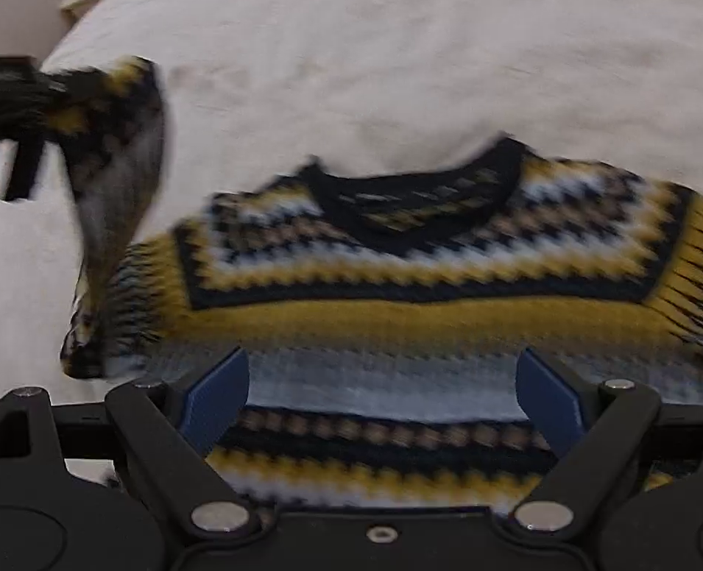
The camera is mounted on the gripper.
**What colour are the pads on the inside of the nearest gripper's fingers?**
The pads are dark blue.

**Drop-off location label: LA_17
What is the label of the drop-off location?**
The drop-off location label is LA_17.

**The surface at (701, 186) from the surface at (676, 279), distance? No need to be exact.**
roughly 97 millimeters

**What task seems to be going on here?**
It looks like a sweater is being folded or arranged, with one sleeve being lifted.

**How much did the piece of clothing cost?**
Can't tell from the photo.

